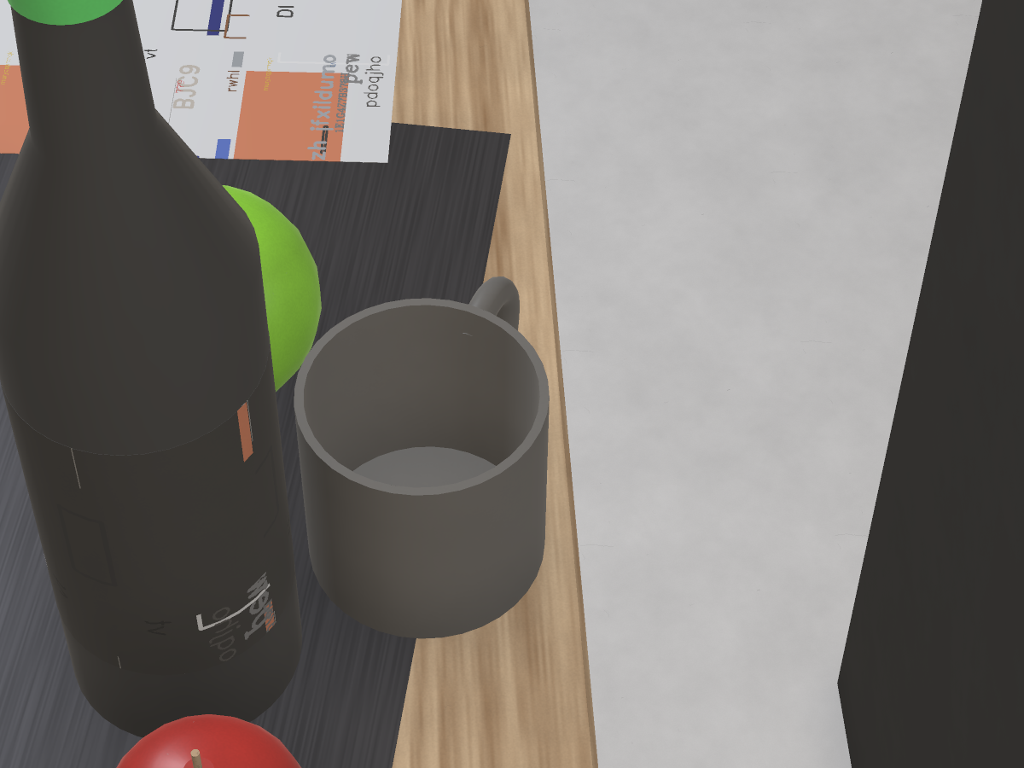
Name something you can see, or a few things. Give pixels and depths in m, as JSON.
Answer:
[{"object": "mug", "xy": [425, 429], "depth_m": 0.813}]

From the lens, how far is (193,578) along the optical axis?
0.68 m

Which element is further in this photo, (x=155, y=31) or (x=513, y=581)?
(x=155, y=31)

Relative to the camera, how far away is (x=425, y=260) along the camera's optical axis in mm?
883

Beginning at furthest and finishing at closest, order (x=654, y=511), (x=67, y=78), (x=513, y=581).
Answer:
(x=654, y=511) → (x=513, y=581) → (x=67, y=78)

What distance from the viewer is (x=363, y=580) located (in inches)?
29.77

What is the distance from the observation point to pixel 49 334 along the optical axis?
0.60m

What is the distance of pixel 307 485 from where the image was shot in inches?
29.48

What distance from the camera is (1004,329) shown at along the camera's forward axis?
1.21 meters

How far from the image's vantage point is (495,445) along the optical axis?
807 millimetres

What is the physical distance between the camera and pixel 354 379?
0.78 m

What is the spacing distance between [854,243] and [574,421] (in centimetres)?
31.9

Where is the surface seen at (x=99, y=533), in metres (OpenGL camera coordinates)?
(-0.118, -0.043, -0.662)

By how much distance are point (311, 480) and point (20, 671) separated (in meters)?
0.12

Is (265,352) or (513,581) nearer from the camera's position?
(265,352)

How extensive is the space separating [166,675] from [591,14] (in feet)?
5.17

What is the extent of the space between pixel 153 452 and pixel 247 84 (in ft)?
1.12

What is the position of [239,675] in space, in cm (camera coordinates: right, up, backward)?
(-8.6, -9.1, -73.0)
